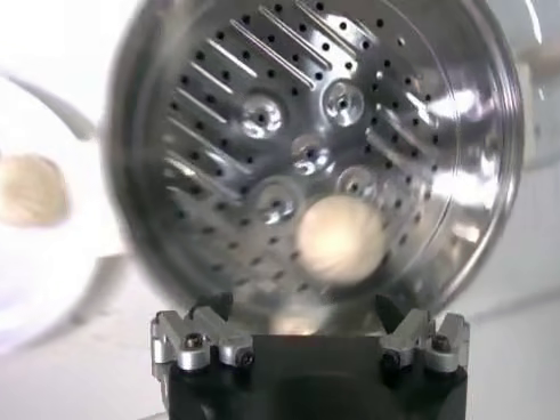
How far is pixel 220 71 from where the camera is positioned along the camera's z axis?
0.322 m

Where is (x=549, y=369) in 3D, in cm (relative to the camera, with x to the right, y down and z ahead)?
(43.2, 25.5, 58.4)

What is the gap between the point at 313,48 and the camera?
1.098ft

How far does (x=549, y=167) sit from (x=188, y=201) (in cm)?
54.0

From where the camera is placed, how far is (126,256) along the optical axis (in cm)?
46.3

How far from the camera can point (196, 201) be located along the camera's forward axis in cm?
33.1

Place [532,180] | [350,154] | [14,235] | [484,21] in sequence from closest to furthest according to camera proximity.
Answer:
[484,21]
[350,154]
[14,235]
[532,180]

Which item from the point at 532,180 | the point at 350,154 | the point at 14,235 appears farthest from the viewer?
the point at 532,180

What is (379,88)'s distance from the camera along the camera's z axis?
1.135 ft

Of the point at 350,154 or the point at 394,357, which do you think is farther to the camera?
the point at 350,154

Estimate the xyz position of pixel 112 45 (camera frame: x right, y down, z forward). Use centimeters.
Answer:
(-19.6, -19.2, 43.8)

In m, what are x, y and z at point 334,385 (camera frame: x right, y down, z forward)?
(0.020, 0.063, 0.134)

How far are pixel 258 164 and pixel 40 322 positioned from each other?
0.343 meters

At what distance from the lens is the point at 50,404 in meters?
0.473

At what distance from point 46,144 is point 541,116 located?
0.660 meters

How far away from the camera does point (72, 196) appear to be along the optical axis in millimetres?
438

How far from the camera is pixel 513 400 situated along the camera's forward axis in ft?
1.891

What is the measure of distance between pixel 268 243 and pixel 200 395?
0.219m

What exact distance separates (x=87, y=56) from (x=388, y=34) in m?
0.337

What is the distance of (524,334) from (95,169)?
2.166 feet

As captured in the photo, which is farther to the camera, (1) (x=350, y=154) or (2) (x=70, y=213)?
(2) (x=70, y=213)

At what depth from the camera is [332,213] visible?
1.049 ft

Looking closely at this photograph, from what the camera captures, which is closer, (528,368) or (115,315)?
(115,315)
